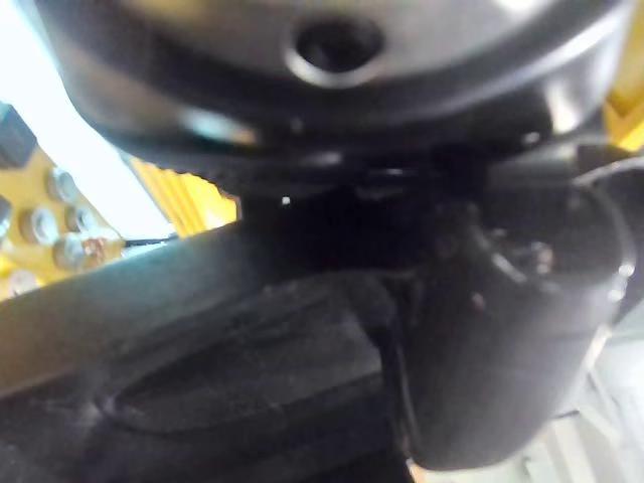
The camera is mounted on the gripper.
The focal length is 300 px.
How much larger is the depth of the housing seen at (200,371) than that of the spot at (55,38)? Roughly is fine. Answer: 2 cm
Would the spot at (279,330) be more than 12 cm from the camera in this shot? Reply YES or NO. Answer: NO
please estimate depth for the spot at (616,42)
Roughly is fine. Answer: 4 cm
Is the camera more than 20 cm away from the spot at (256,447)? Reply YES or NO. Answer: NO
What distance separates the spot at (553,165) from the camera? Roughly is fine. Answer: 5 cm
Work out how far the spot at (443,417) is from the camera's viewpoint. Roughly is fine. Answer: 6 cm
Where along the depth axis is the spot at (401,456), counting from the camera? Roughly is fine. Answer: 7 cm
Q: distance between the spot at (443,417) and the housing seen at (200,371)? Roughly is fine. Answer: 5 cm
